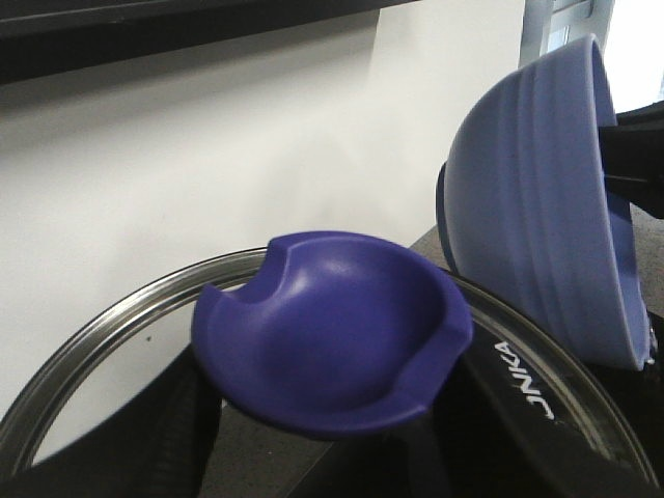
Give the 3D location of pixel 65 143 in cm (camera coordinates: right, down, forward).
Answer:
(-14.4, -4.6, 27.8)

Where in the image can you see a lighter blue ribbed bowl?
(545, 208)

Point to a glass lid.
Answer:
(538,383)

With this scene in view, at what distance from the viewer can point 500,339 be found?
0.572ft

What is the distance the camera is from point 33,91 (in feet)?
0.847

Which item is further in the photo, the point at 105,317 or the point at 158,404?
the point at 105,317

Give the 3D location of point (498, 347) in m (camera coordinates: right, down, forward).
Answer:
(0.056, 0.040, 0.173)

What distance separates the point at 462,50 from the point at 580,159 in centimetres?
48.0

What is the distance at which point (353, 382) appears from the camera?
0.101 meters

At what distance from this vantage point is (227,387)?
90mm

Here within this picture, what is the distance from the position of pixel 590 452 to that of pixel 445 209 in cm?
17.9

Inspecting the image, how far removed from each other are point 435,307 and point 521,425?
36 mm

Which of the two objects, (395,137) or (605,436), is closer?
(605,436)

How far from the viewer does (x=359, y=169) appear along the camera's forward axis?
0.513m

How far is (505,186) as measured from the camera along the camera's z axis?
20.6cm

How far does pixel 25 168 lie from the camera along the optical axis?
265mm

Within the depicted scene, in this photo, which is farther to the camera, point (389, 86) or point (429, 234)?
point (429, 234)

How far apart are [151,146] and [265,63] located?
0.364ft

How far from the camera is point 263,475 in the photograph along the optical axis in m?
0.381
